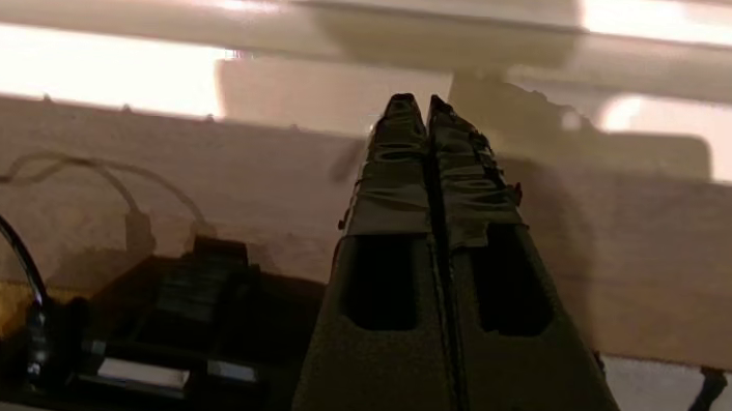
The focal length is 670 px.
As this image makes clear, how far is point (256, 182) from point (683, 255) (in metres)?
0.41

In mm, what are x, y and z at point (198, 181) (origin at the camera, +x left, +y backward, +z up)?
(165, -663, 24)

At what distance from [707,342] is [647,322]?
0.06 m

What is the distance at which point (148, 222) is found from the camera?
2.274 ft

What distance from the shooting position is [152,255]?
713 mm

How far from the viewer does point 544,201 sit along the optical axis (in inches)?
24.36

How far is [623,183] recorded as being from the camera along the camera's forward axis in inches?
23.89

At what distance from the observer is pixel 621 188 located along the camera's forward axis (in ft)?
2.00

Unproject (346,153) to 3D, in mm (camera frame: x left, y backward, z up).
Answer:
(18, -629, 49)

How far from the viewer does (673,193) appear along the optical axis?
0.60 meters

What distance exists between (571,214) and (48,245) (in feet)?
1.79

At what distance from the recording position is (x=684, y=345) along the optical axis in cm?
66.4

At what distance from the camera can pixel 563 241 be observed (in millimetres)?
634

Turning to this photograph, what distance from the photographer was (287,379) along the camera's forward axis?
53.7 cm

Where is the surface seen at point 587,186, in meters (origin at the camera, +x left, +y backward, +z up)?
(-0.203, -0.614, 0.018)

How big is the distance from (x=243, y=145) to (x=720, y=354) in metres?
0.50
